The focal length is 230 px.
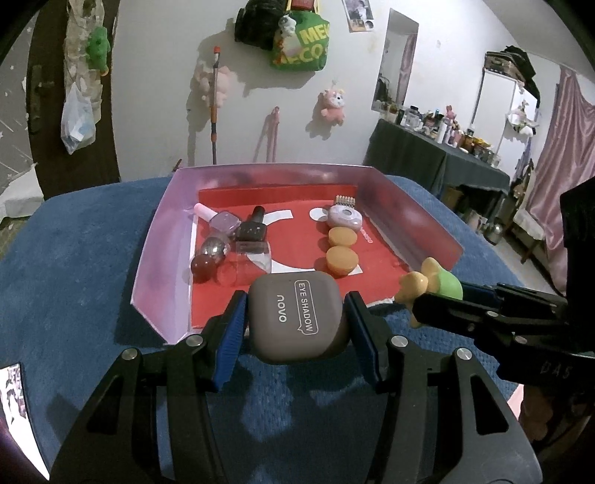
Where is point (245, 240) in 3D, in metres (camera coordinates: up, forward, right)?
(-0.003, 0.259, -0.056)

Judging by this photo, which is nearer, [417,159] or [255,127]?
[417,159]

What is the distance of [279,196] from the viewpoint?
0.35 meters

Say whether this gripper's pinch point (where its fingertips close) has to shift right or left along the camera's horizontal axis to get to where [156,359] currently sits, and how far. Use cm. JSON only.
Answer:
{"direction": "left", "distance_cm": 5.2}

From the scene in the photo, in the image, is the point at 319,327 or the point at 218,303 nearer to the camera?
the point at 319,327

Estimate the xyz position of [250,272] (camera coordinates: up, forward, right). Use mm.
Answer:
(-37, 243, -48)

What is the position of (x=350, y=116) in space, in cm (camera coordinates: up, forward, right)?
(86.0, 142.9, 39.1)

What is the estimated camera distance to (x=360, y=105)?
1390mm

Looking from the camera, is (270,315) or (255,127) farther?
(255,127)

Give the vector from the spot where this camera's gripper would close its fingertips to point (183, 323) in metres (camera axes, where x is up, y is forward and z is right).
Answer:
(-0.043, 0.050, -0.101)

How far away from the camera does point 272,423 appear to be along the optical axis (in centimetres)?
12.9

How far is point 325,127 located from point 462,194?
150.5 cm

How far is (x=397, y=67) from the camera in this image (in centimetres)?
124.1

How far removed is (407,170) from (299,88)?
864 mm

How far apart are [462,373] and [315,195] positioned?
335 mm

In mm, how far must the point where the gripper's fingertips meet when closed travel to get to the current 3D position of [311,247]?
164

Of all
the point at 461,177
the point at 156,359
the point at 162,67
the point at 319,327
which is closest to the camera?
the point at 156,359

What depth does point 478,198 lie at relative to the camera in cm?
168.7

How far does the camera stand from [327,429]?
5.05 inches

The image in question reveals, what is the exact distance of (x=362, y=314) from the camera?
0.310ft

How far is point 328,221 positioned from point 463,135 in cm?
190.1

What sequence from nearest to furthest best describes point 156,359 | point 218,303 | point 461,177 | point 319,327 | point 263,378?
point 156,359 → point 319,327 → point 263,378 → point 218,303 → point 461,177

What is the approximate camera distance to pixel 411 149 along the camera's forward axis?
123.9 cm

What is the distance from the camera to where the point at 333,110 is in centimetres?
129.0

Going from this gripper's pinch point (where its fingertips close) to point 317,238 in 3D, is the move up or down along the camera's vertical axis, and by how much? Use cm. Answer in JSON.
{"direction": "up", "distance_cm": 3.5}

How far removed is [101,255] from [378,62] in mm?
1796

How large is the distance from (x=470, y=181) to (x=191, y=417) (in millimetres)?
1743
